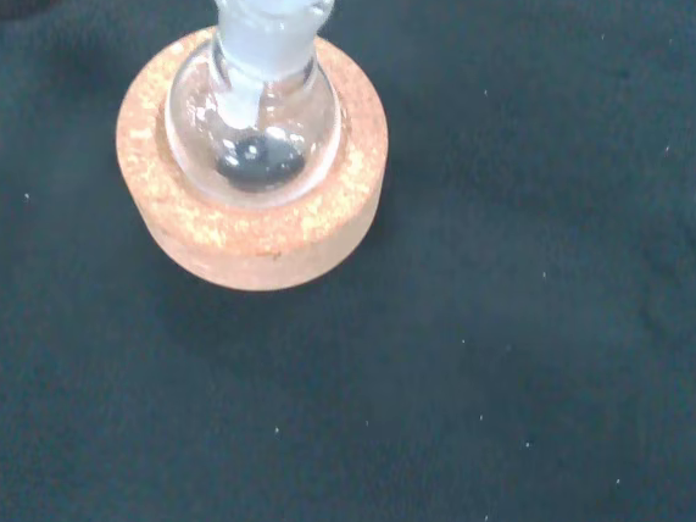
What's the camera's distance to point column 623, row 220? [metres] Tell me briefly.
0.251 m or so.
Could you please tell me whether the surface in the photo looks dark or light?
The surface looks dark.
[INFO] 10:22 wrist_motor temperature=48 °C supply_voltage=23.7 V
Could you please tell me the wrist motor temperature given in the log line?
The wrist motor temperature is 48 °C.
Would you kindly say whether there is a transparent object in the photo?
Yes, there is a transparent object in the photo.
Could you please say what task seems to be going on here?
Possibly handling a flask on a cork ring
whether point column 606, row 142 is farther from the viewer than the small round-bottom flask at column 256, row 131
Write 1 for yes and 0 for no.
1
